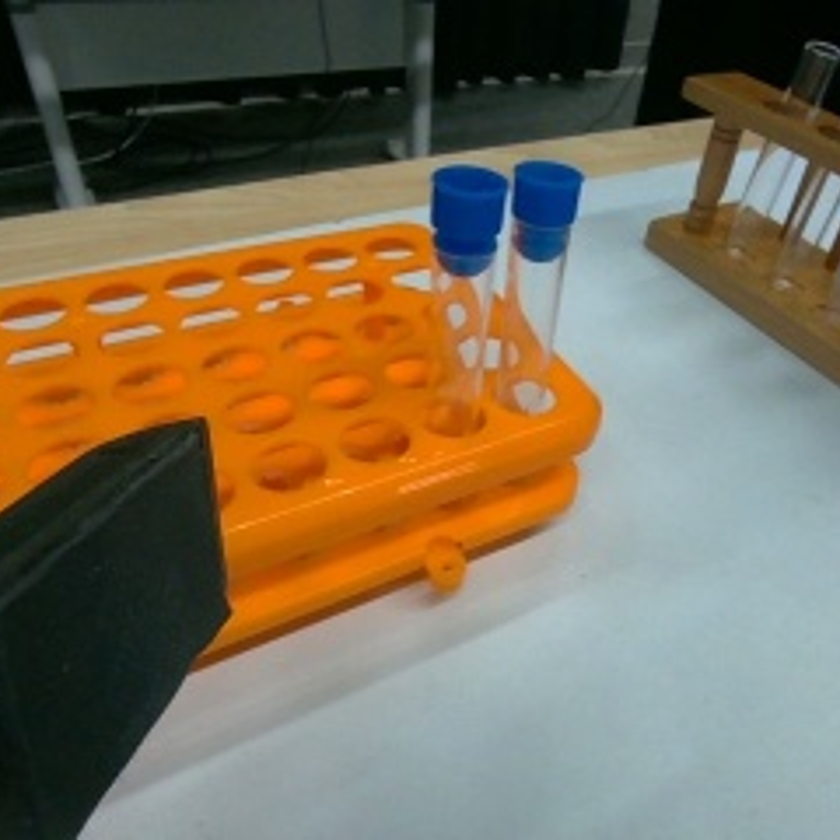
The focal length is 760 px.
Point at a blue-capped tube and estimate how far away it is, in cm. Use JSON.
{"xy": [544, 183], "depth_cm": 17.0}
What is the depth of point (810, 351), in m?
0.327
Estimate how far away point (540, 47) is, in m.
2.346
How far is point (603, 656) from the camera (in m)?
0.210
